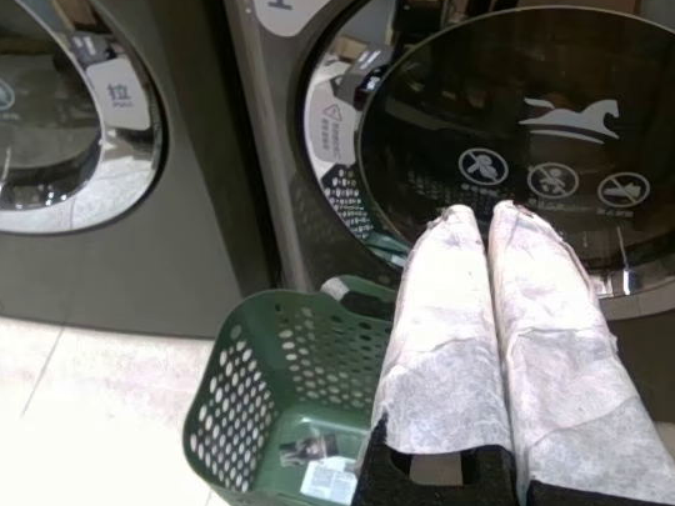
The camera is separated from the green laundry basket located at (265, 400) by 1.17 m.
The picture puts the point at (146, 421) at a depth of 1.28 m.
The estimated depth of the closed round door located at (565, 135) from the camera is 0.77 m.
